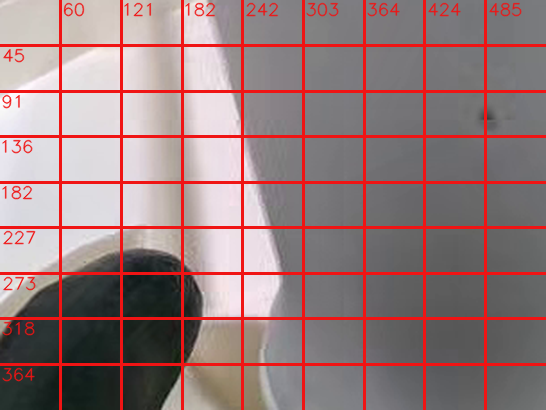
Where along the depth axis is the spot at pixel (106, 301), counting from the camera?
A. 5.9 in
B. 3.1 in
B
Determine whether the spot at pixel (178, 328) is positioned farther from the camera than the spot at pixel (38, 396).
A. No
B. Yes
B
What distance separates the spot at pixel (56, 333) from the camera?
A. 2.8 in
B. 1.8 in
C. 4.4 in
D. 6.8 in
A
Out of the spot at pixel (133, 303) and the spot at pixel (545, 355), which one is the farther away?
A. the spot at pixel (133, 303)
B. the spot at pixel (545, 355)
A
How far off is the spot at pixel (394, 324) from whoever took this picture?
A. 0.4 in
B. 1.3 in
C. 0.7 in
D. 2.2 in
D
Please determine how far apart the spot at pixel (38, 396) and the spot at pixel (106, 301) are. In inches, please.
0.6 in
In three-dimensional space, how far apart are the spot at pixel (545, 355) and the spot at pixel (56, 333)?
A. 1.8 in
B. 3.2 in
A
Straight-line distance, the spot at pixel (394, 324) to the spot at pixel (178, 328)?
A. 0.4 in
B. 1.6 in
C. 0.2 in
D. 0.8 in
B
